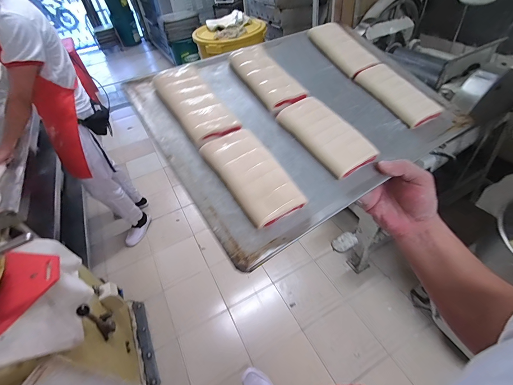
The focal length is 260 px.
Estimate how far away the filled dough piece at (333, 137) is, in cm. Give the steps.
Endpoints: (292, 103), (360, 167)
Real size ≈ 13.0 cm
Size in the image = sqrt((360 - 292)^2 + (167 - 103)^2) = 93 px
Distance = focal length * real size / size in the image = 260 * 13.0 / 93 = 36.3 cm
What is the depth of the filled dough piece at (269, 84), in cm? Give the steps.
Endpoints: (241, 49), (291, 104)
Real size ≈ 12.0 cm
Size in the image = sqrt((291 - 241)^2 + (104 - 49)^2) = 74 px
Distance = focal length * real size / size in the image = 260 * 12.0 / 74 = 42.2 cm
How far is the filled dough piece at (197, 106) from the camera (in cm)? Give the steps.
Endpoints: (167, 69), (218, 137)
Real size ≈ 11.9 cm
Size in the image = sqrt((218 - 167)^2 + (137 - 69)^2) = 85 px
Distance = focal length * real size / size in the image = 260 * 11.9 / 85 = 36.4 cm
